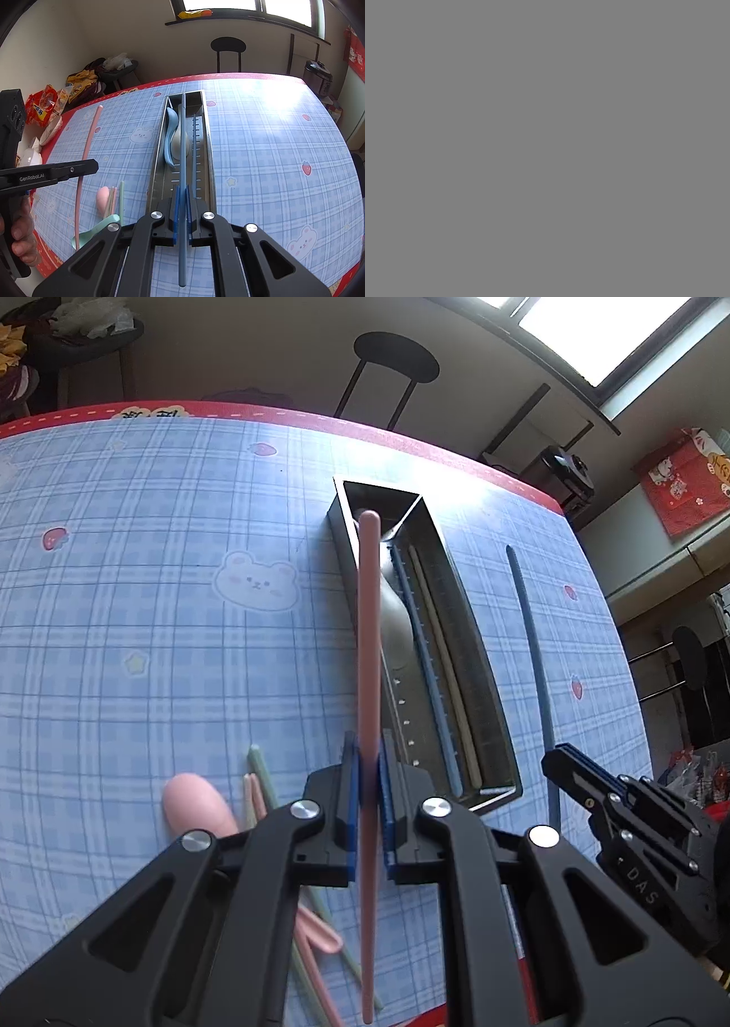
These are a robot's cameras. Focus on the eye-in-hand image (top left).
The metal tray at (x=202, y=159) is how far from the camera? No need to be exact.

25 centimetres.

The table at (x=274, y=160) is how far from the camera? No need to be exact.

22 centimetres.

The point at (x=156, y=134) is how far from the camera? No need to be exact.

32 centimetres.

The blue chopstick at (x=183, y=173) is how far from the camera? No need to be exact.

14 centimetres.

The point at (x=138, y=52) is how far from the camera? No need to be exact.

94 centimetres.

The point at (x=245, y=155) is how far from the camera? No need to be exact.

24 centimetres.

